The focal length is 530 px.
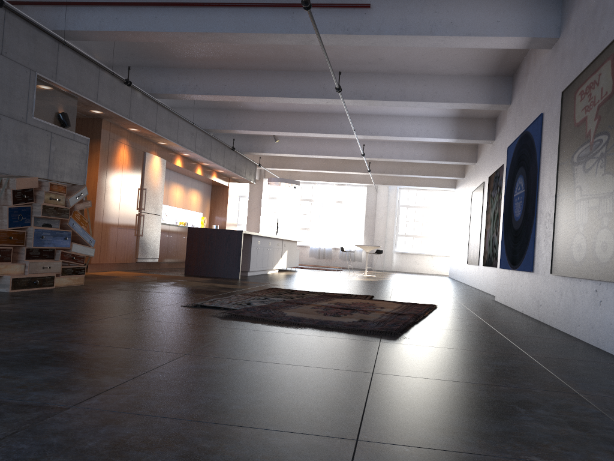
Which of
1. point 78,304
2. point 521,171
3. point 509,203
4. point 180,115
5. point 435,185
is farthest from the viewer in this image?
point 435,185

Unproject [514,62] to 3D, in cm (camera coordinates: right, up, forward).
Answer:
(303, 294, 871)

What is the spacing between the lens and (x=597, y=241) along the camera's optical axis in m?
4.74

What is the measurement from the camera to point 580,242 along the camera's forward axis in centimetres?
518

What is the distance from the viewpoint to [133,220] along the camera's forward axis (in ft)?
35.0

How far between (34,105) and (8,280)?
2.59 m

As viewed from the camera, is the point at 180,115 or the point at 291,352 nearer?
the point at 291,352

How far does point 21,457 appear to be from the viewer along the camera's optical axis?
1.55 meters

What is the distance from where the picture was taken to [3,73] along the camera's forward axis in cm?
637

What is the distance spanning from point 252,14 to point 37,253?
4023 mm

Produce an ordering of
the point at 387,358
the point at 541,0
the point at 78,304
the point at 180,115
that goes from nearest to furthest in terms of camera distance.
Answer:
the point at 387,358
the point at 78,304
the point at 541,0
the point at 180,115

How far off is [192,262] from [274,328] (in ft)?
21.8

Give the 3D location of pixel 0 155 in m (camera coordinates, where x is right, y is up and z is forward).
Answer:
(-3.97, 1.05, 6.40)

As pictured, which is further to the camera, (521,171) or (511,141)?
(511,141)

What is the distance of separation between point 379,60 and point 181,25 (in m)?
3.43

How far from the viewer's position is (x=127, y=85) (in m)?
9.04

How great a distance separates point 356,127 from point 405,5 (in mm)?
5880

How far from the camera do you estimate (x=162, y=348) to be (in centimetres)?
326

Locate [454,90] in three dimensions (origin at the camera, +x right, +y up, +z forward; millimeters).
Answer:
(2224, 2710, 9490)

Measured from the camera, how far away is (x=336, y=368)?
9.99 feet

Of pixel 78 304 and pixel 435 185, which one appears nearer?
pixel 78 304

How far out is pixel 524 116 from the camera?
26.9 feet

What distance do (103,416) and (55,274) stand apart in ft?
16.4
